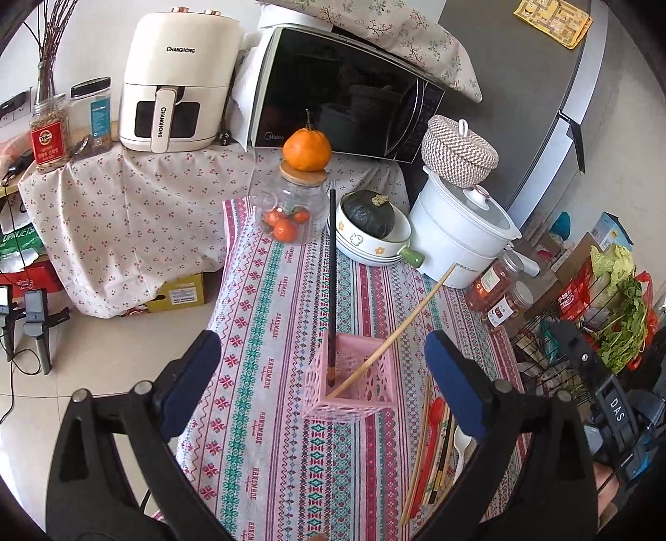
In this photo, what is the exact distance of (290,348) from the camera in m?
0.32

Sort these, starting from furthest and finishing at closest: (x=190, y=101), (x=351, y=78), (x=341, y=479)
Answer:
(x=351, y=78) > (x=190, y=101) > (x=341, y=479)

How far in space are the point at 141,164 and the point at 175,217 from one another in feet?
0.50

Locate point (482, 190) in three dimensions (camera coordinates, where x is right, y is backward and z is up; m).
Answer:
(0.322, -0.426, 0.143)

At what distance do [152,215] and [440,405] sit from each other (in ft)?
2.10

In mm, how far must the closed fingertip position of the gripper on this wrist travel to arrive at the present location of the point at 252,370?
198

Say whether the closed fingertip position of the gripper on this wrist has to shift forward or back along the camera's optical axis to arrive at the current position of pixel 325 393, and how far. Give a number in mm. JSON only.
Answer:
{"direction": "forward", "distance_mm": 67}

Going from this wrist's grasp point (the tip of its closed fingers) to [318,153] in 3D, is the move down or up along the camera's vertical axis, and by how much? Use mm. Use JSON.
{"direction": "up", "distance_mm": 203}

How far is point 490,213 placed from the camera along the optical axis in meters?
0.43

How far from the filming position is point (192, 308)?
63.0 cm

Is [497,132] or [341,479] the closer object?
[341,479]

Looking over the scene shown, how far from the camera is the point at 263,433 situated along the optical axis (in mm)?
233

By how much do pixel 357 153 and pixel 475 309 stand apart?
444 millimetres

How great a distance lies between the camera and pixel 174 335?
56.1cm

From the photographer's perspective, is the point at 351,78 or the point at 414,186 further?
the point at 414,186

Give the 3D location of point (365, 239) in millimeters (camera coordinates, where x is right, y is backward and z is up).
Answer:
(73, -422, 37)

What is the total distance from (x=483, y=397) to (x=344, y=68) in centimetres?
51.3

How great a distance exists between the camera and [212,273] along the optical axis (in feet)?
2.19

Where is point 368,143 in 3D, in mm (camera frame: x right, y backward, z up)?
(111, -554, 281)

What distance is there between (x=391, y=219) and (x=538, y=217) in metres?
0.58

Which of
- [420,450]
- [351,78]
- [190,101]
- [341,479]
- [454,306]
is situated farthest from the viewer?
[454,306]

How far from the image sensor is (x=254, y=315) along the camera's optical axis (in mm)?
337

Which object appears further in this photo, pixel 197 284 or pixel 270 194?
pixel 197 284

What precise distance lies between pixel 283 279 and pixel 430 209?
298 millimetres

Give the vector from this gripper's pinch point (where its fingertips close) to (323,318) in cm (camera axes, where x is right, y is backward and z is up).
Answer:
(0.3, -23.7, -4.8)

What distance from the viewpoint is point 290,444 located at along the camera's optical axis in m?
0.23

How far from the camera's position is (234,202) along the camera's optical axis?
52.6 centimetres
